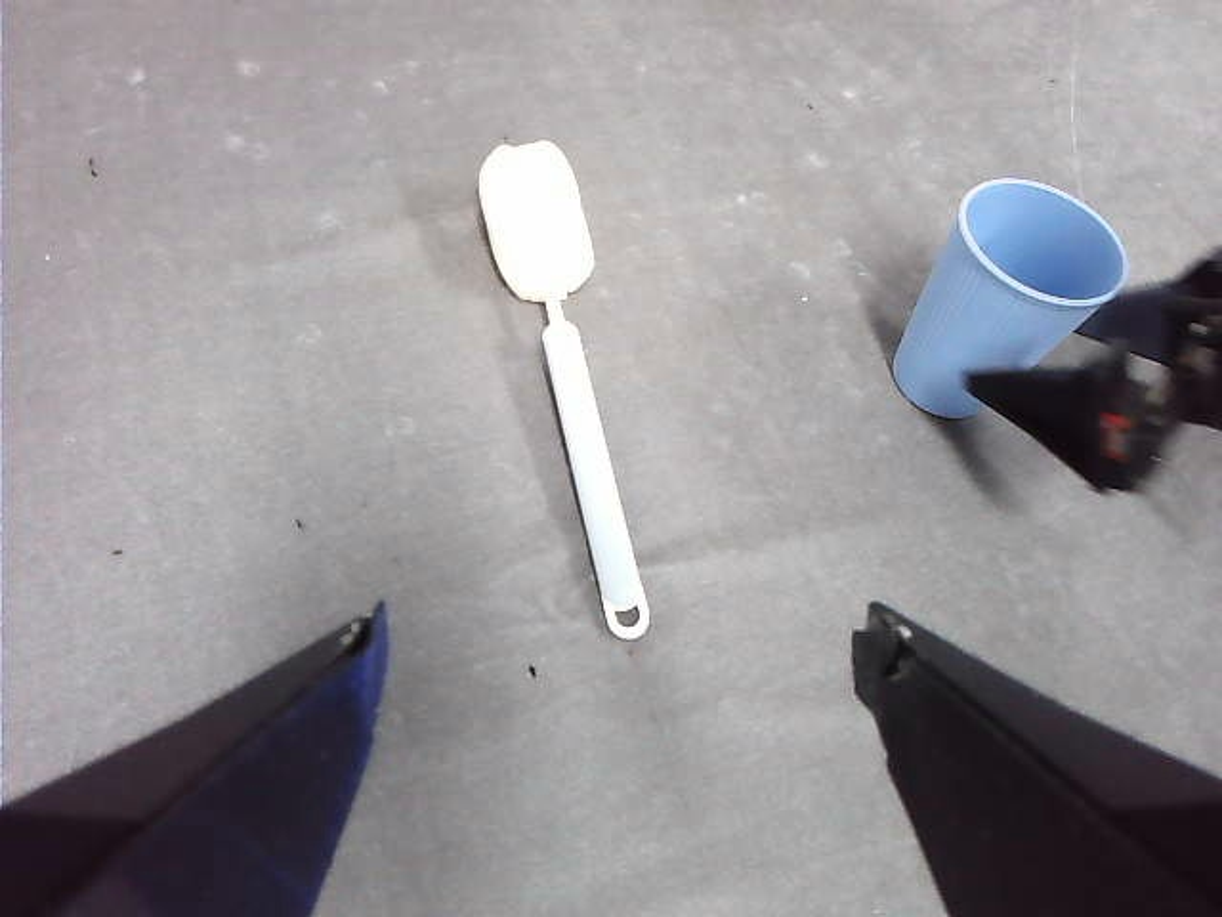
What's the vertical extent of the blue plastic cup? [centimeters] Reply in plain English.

As it sits, the blue plastic cup is 11.1 centimetres tall.

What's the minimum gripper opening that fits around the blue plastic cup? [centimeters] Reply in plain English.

The blue plastic cup is approximately 7.2 centimetres in width.

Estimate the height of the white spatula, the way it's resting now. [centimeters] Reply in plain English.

The white spatula rises 5.3 centimetres from the floor.

